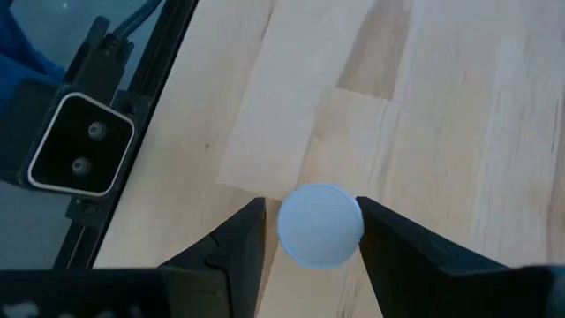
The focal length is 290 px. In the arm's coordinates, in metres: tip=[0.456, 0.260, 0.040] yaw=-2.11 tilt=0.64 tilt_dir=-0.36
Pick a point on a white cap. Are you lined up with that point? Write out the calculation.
White cap: pixel (320, 223)
Where the gripper would land, going straight down: (315, 207)
Error right in the picture: about 0.003 m
Error up in the picture: about -0.007 m
Picture right, in the arm's axes = (cos(yaw), sin(yaw)) = (cos(-2.11), sin(-2.11)) = (-0.513, -0.858)
Picture up, in the arm's axes = (-sin(yaw), cos(yaw)) = (0.858, -0.513)
Move = error right * picture right + error up * picture up = 0.003 * (-0.513, -0.858) + (-0.007) * (0.858, -0.513) = (-0.008, 0.001) m
New position = tip + move = (0.456, 0.260) + (-0.008, 0.001) = (0.448, 0.261) m
Length of the move = sqrt((-0.008)^2 + 0.001^2) = 0.008 m
Lined up (within 0.02 m)? 0.008 < 0.02, so yes
